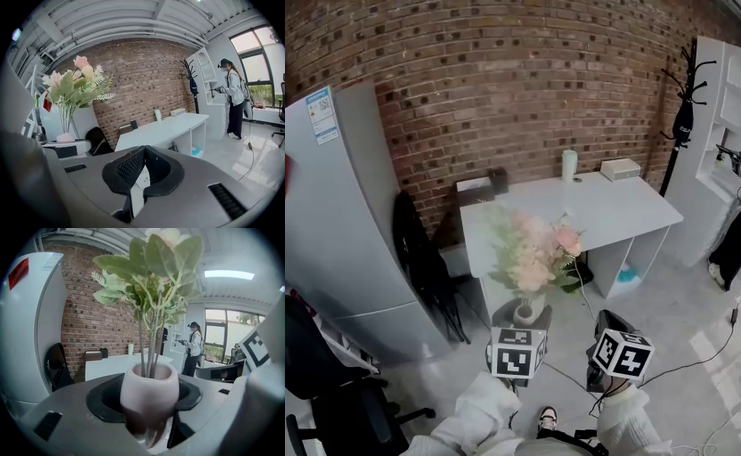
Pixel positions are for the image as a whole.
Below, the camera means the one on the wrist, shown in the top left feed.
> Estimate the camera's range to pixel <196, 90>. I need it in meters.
1.045 m
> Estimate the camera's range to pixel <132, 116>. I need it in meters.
1.108 m
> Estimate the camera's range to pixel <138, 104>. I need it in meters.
1.109 m
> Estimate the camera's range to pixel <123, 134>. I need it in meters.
0.960 m
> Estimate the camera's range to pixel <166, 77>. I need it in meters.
1.185 m
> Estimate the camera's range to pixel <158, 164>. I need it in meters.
0.071 m
